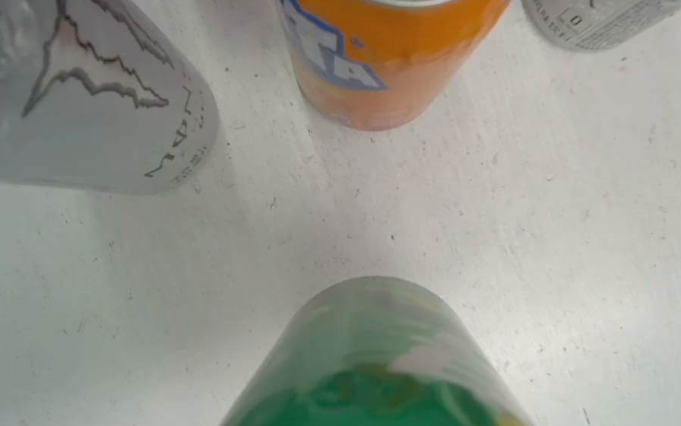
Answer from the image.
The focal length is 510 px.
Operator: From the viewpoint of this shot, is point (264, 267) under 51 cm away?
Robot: yes
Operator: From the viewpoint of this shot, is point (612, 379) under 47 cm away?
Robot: yes
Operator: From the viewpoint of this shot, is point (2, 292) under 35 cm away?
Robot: yes
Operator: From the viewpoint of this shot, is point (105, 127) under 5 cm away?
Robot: no
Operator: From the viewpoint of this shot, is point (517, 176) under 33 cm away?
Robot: yes
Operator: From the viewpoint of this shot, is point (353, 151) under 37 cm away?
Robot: yes
